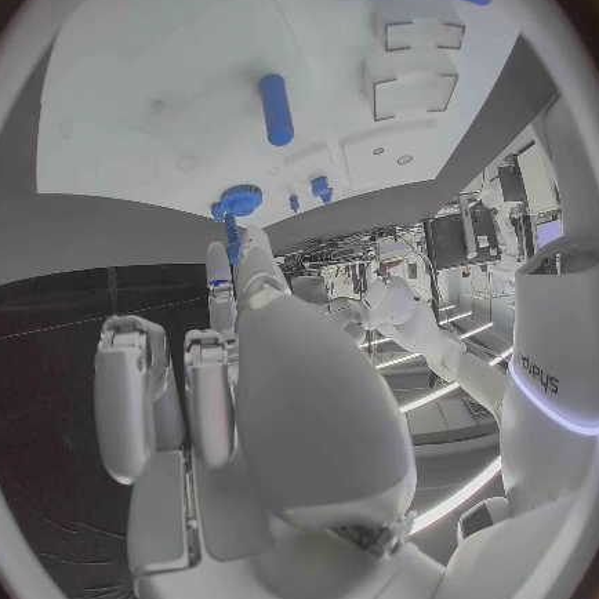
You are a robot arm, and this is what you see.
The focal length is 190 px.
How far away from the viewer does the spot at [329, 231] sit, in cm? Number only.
60
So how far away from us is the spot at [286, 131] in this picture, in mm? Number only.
91
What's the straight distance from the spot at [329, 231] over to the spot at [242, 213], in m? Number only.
0.39
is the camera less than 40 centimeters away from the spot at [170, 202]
Yes
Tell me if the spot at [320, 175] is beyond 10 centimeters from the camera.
Yes
